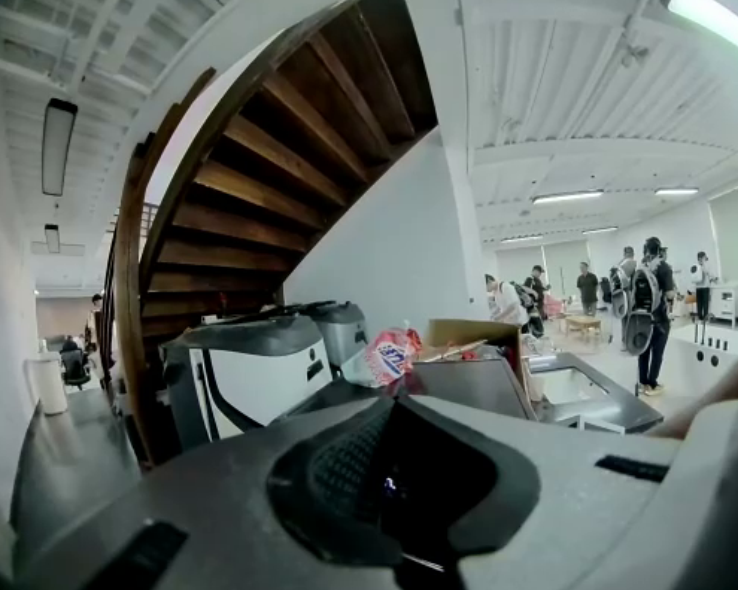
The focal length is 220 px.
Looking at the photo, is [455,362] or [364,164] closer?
[455,362]

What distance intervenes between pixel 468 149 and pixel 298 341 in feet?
6.662

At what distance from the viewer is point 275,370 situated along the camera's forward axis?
0.731m

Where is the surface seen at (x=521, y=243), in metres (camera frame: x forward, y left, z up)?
(4.234, -3.330, 1.128)

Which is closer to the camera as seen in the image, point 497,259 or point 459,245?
point 459,245

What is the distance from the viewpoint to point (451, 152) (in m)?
1.673

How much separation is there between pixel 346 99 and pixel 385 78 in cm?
27.8

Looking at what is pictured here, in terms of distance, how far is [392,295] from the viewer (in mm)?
1827

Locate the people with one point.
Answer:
[643,298]

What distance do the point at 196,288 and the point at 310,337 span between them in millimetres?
1166

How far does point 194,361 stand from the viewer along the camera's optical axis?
2.331ft

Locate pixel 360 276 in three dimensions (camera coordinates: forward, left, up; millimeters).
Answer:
(1902, 77, 158)

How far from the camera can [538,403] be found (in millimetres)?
814

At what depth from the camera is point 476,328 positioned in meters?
1.228

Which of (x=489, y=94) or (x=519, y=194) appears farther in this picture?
(x=519, y=194)

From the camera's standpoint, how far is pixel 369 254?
1858 mm

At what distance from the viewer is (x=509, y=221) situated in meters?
3.771

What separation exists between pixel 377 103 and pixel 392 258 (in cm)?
114.2
